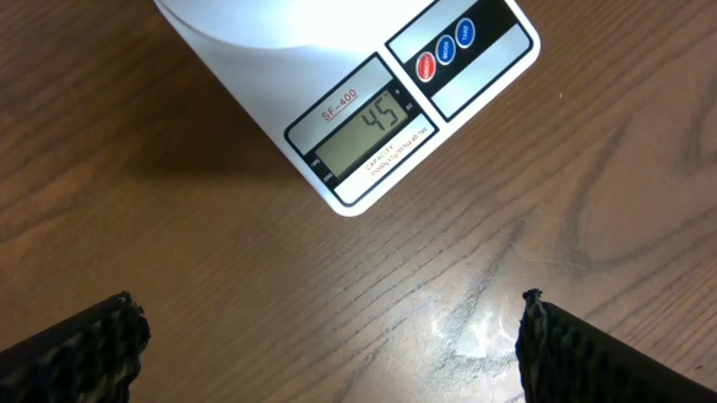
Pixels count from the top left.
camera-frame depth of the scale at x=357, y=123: 216 millimetres
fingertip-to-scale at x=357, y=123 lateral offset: Right: 12 millimetres
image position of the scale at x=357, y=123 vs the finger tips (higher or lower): Higher
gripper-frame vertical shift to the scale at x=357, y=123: Up: 6 millimetres
